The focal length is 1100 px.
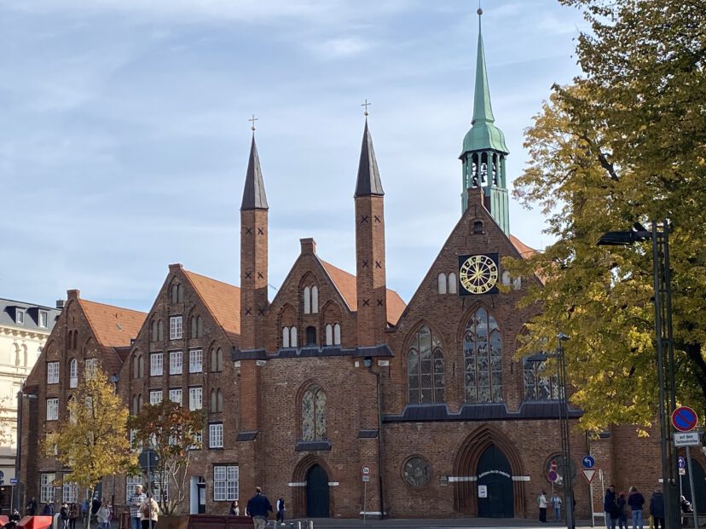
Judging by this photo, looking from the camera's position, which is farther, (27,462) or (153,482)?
(27,462)

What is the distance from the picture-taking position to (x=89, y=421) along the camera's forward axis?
52.7m

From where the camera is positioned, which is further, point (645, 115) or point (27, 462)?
point (27, 462)

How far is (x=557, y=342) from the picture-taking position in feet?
113

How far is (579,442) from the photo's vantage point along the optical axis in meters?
55.4

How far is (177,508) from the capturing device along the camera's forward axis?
2426 inches

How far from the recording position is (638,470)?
54.5m

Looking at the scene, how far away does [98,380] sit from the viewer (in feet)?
180

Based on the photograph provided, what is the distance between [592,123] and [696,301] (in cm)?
1193

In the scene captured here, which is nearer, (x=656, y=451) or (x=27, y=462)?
(x=656, y=451)

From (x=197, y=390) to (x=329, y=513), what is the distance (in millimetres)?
11062

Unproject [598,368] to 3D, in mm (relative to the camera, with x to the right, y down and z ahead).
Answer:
(7372, 3130, 33302)

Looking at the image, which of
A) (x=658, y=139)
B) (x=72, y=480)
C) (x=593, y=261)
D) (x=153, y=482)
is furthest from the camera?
(x=72, y=480)

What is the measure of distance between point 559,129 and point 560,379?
10.0 meters

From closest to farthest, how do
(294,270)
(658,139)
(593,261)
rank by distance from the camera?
(658,139), (593,261), (294,270)

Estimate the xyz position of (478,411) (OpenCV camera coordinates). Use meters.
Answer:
(6.58, 7.73, 57.82)

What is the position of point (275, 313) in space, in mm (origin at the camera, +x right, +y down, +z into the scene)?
(-4391, 2766, 62537)

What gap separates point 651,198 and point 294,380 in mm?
41500

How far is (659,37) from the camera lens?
62.5 feet

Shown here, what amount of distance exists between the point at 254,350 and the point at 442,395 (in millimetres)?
10961

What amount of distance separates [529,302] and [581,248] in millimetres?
3403

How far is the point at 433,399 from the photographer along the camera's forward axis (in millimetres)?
59014

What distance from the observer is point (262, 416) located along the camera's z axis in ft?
203
